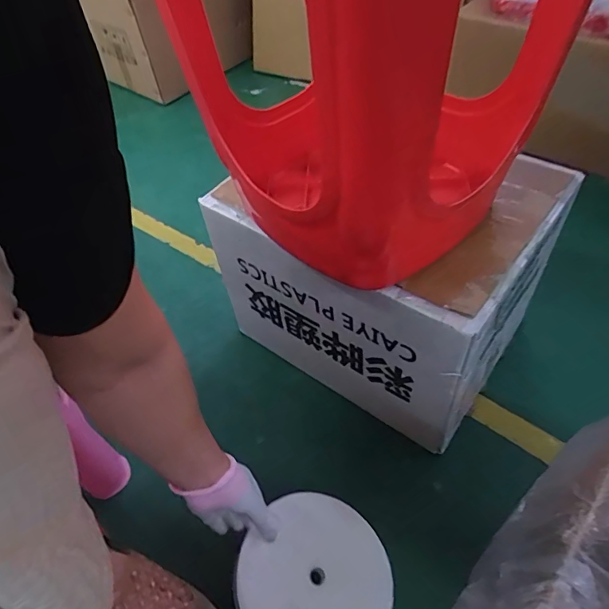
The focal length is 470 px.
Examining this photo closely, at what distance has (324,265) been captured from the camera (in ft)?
1.709

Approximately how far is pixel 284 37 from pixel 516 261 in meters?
1.253

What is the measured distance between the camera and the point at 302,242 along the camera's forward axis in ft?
1.731

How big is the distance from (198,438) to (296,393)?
1.162ft

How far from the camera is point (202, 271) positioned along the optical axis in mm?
994

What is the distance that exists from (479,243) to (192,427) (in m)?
0.396

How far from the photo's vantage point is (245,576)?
0.564m

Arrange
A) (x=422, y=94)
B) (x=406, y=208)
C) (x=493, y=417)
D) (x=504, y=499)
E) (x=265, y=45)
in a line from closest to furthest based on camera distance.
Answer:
(x=422, y=94)
(x=406, y=208)
(x=504, y=499)
(x=493, y=417)
(x=265, y=45)

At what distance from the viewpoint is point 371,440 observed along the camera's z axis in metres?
0.750

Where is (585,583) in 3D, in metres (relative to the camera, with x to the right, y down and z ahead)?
(0.183, 0.182, 0.308)

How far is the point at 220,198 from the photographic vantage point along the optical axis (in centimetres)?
65.4

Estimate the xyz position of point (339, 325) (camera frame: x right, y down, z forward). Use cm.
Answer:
(4.7, 2.8, 63.4)

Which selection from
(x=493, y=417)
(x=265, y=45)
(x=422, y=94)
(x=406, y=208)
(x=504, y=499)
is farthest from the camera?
(x=265, y=45)

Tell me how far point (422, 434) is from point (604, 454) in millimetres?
334

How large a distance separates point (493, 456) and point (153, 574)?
0.494 metres

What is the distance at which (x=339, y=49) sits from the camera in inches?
11.24

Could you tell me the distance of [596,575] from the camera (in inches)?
12.29

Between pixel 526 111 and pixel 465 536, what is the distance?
533 mm

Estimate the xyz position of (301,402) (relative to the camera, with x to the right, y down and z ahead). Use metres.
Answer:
(-0.005, 0.165, 0.791)

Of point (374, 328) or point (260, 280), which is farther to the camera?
point (260, 280)

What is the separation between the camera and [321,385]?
0.801m

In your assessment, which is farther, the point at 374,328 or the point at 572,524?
the point at 374,328

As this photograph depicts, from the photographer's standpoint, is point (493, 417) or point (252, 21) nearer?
point (493, 417)
